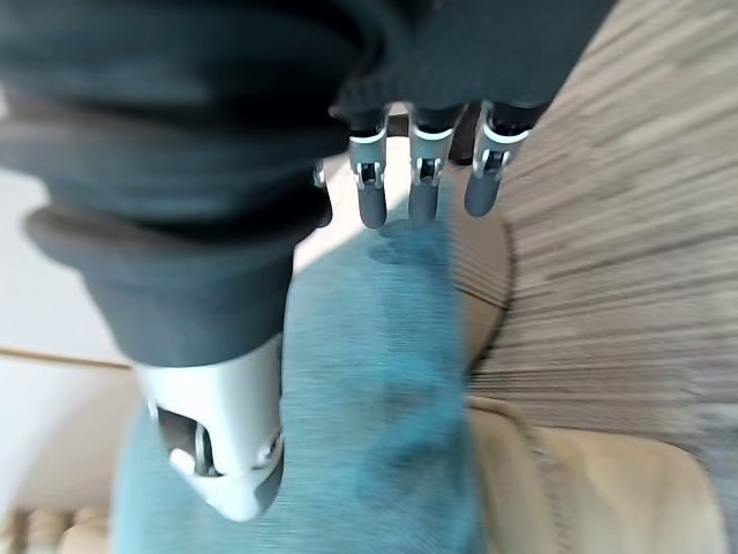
Tell me which of the spot at x=164, y=284 and the spot at x=544, y=335 sits nearer to the lens. Reply in plain English. It looks like the spot at x=164, y=284 is nearer.
Tell me which of the spot at x=529, y=152 and the spot at x=257, y=309 sits nearer to the lens. Reply in plain English. It looks like the spot at x=257, y=309 is nearer.
Tell me which of the spot at x=525, y=313 and the spot at x=713, y=302 sits nearer to the lens. Reply in plain English. It looks like the spot at x=713, y=302 is nearer.
